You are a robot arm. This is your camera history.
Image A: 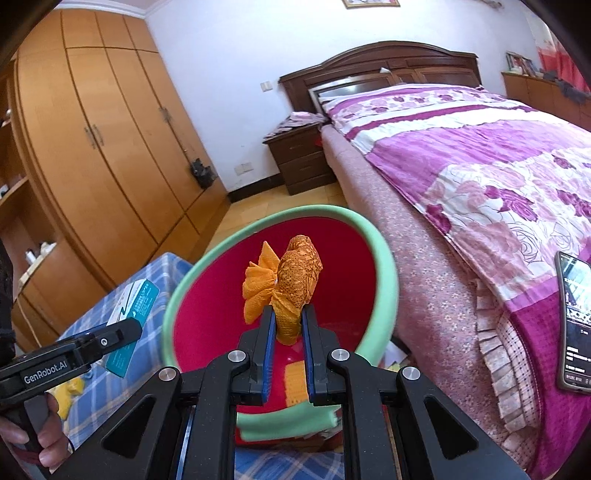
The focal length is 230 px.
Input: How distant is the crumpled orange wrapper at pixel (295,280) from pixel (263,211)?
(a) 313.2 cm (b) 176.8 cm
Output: b
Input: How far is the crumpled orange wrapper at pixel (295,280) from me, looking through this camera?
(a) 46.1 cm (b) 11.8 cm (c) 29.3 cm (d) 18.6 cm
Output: b
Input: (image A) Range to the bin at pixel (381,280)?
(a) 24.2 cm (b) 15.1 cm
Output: b
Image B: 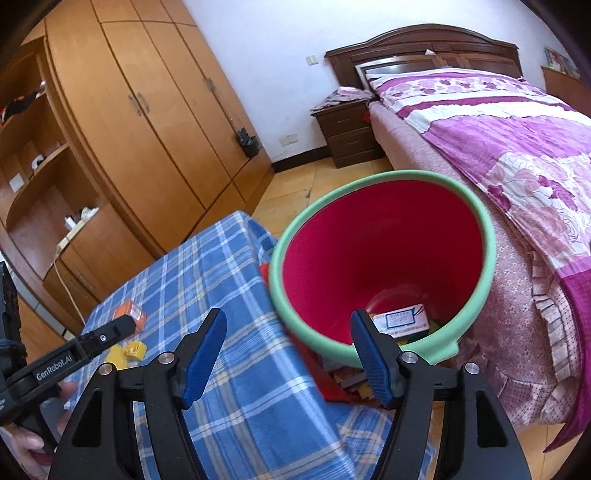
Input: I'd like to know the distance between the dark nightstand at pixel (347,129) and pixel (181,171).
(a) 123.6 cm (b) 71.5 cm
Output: a
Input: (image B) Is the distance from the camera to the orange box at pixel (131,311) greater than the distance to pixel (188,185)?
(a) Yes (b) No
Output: b
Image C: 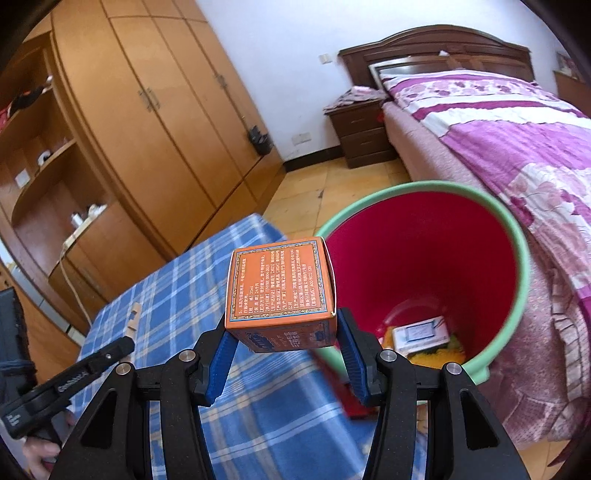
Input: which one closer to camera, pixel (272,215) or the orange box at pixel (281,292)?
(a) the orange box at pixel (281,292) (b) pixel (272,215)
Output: a
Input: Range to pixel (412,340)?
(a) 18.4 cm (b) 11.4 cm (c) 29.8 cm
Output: c
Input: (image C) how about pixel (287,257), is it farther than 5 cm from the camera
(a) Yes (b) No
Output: a
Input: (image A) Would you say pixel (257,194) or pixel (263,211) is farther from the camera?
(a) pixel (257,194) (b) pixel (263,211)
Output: a
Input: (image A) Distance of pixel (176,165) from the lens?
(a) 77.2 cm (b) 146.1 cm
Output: b
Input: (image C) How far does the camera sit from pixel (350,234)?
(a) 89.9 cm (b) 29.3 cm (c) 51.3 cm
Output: b
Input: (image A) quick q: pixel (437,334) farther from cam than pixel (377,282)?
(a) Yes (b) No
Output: a
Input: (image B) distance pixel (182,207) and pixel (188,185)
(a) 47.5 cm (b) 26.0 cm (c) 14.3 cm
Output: c
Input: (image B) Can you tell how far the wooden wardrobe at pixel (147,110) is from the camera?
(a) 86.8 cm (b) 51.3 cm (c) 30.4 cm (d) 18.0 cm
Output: a
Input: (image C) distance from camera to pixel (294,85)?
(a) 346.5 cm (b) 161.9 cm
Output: b
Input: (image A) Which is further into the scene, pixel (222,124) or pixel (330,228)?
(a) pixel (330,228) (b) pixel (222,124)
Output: b
